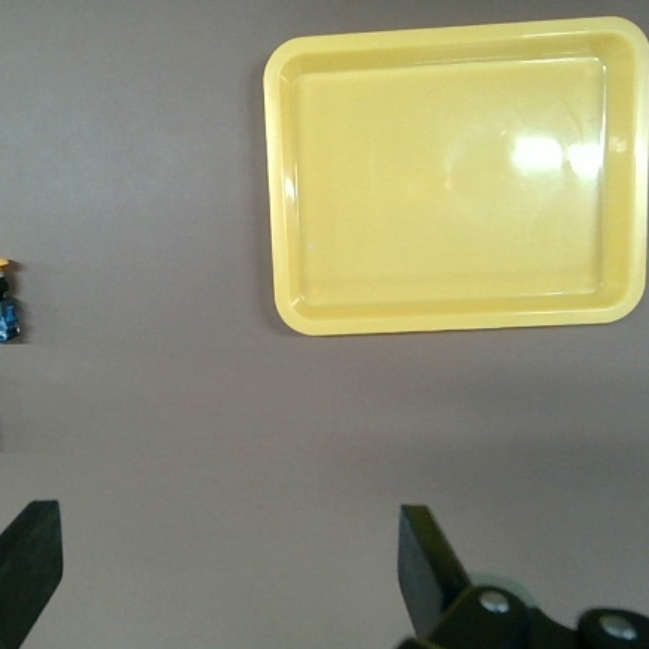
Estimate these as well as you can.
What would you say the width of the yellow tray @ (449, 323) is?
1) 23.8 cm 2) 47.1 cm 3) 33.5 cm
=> 3
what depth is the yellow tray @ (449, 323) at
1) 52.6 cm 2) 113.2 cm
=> 1
